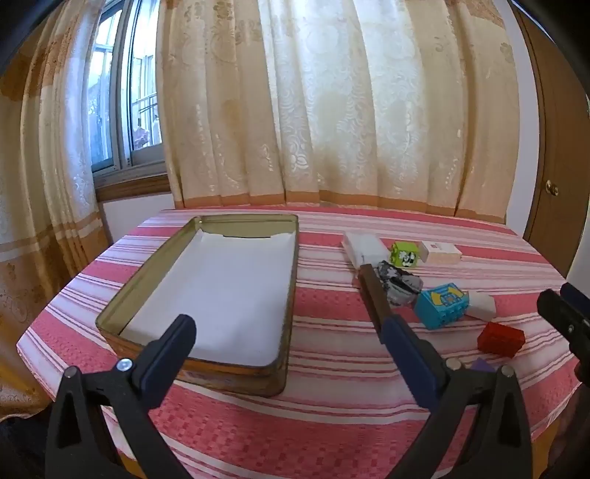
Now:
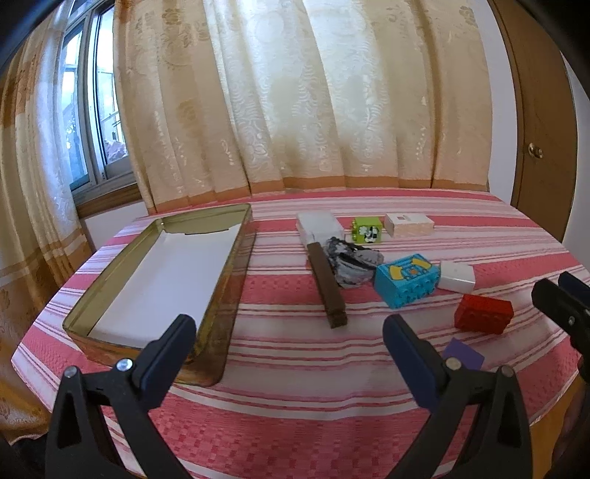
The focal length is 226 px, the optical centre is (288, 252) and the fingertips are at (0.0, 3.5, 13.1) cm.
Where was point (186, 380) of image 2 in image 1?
[248, 390]
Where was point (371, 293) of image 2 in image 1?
[411, 314]
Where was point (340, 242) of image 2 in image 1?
[391, 266]
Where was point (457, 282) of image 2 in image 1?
[481, 310]
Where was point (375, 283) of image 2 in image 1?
[415, 306]
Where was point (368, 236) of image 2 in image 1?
[405, 261]
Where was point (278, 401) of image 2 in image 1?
[341, 408]
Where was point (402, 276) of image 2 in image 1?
[441, 302]
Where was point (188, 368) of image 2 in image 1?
[253, 379]
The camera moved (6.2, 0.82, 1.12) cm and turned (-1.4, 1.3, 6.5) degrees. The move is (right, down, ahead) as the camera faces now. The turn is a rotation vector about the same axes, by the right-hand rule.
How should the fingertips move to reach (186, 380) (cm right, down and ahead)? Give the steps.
Match in image 1: (248, 390)
Lens distortion: too large to triangulate
Estimated depth: about 15.1 cm
Right of the camera: about -8.5 cm
Down from the camera: about 10.6 cm
Offset = (right, down, depth) - fingertips = (-8.5, 10.6, 15.1) - (0.0, 3.5, 13.1) = (-8.5, 7.1, 2.0) cm
Would the fingertips close on that exact spot? no
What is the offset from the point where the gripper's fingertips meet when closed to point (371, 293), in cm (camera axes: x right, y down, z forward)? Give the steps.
Match in image 1: (411, 314)
Lens distortion: too large to triangulate
Estimated depth: about 23.4 cm
Right of the camera: about 9.1 cm
Down from the camera: about 4.5 cm
Offset = (right, down, depth) - fingertips = (9.1, 4.5, 23.4) - (0.0, 3.5, 13.1) = (9.1, 1.0, 10.3) cm
Would the fingertips close on that exact spot? no
